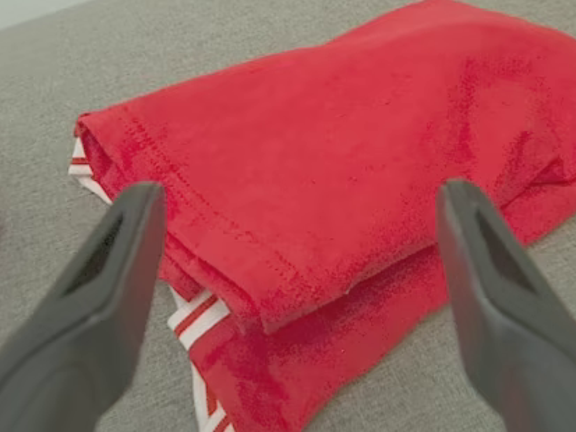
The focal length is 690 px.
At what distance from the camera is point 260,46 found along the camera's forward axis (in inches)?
14.66

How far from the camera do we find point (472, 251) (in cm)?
9.3

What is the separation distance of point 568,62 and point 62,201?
8.92 inches

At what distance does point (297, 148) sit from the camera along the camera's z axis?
250mm

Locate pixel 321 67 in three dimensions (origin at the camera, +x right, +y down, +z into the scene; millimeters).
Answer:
(14, -61, 278)

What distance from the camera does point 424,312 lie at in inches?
9.31

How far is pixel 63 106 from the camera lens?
36.5 centimetres

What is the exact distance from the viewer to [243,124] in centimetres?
26.3

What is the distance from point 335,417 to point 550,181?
0.12 metres

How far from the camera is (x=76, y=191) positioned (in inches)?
12.33

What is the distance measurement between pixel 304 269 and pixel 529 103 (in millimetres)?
118

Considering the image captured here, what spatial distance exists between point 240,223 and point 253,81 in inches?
2.93

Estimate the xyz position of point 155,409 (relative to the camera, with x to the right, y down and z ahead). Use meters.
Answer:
(-0.044, 0.064, 0.242)

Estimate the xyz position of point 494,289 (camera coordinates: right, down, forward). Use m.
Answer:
(0.026, 0.009, 0.087)

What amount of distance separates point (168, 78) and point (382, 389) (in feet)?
0.68

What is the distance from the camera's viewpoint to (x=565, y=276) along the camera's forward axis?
24.5 centimetres

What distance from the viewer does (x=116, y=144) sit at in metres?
0.26
